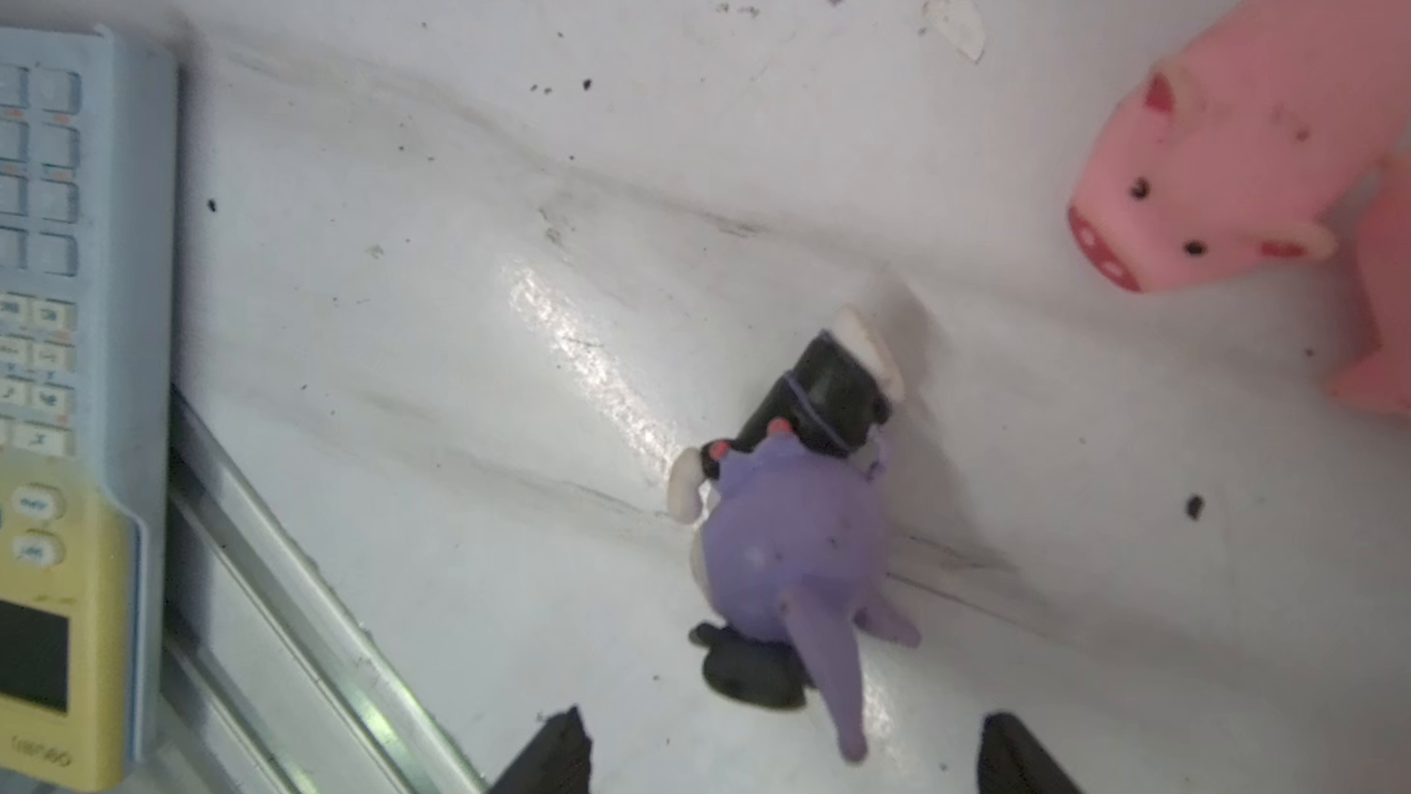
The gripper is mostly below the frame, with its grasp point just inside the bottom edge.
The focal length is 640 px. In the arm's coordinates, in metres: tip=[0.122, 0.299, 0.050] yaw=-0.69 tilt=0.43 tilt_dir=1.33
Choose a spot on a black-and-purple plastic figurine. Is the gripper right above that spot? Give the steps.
Black-and-purple plastic figurine: at (791, 546)
Going straight down, the gripper lands at: (807, 628)
Offset right in the image ≈ 0.003 m
Offset up in the image ≈ 0.028 m
Image right, in the arm's axes = (cos(yaw), sin(yaw)) = (cos(-0.69), sin(-0.69)) = (0.771, -0.637)
Image up, in the arm's axes = (-sin(yaw), cos(yaw)) = (0.637, 0.771)
Move = offset right · image right + offset up · image up = 0.003 · (0.771, -0.637) + 0.028 · (0.637, 0.771) = (0.020, 0.020) m
Goal = tip + move = (0.122, 0.299) + (0.020, 0.020) = (0.142, 0.319) m
Distance to move = √(0.020² + 0.020²) = 0.028 m
Lined up (within 0.02 m)? 0.028 ≥ 0.02, so no
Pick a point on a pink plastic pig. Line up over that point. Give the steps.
Pink plastic pig: at (1258, 122)
Going straight down, the gripper lands at: (807, 628)
Offset right in the image ≈ 0.067 m
Offset up in the image ≈ 0.084 m
Image right, in the arm's axes = (cos(yaw), sin(yaw)) = (cos(-0.69), sin(-0.69)) = (0.771, -0.637)
Image up, in the arm's axes = (-sin(yaw), cos(yaw)) = (0.637, 0.771)
Move = offset right · image right + offset up · image up = 0.067 · (0.771, -0.637) + 0.084 · (0.637, 0.771) = (0.105, 0.022) m
Goal = tip + move = (0.122, 0.299) + (0.105, 0.022) = (0.227, 0.321) m
Distance to move = √(0.105² + 0.022²) = 0.107 m
Already lined up (within 0.02 m)? 0.107 ≥ 0.02, so no
